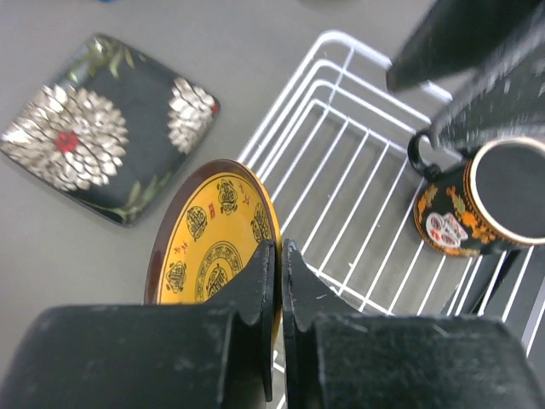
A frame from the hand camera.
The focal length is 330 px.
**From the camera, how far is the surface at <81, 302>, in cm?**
36.7 centimeters

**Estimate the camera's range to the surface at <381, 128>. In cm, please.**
44.8 centimeters

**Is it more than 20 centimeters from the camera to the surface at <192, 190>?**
yes

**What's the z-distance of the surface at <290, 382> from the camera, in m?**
0.067 meters

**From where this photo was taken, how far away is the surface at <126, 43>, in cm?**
44.3 centimeters

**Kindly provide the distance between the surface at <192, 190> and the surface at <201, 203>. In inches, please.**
0.5 inches

